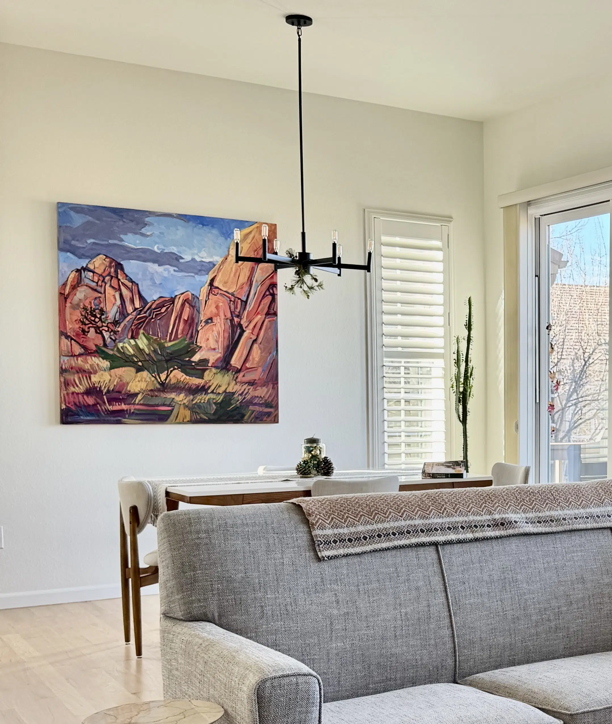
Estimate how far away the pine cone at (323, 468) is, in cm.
425.8
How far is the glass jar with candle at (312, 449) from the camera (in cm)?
429.7
